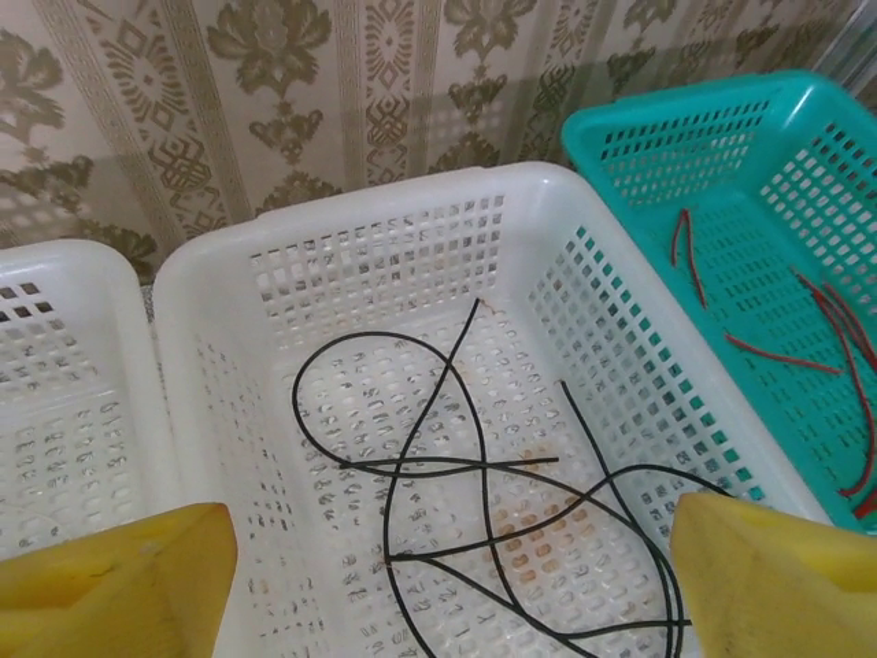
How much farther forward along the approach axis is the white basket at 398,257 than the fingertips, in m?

Roughly 0.267 m.

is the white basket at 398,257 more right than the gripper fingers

Nope.

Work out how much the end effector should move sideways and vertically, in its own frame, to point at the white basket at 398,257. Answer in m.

Left by 0.032 m / down by 0.038 m.

